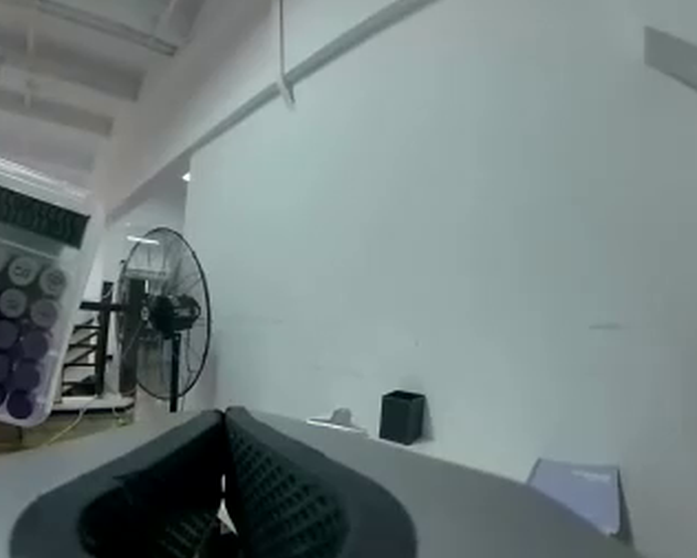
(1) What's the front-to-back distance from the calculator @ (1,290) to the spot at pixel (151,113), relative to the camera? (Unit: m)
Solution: The front-to-back separation from the calculator @ (1,290) back to the spot at pixel (151,113) is 2.52 meters.
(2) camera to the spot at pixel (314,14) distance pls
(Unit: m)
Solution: The scene depth at the spot at pixel (314,14) is 1.29 meters.
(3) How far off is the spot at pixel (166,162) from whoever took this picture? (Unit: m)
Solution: The camera's distance to the spot at pixel (166,162) comes out to 2.23 meters.
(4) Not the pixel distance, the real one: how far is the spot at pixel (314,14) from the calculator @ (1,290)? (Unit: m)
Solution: As the crow flies, the spot at pixel (314,14) to the calculator @ (1,290) is 1.70 meters.
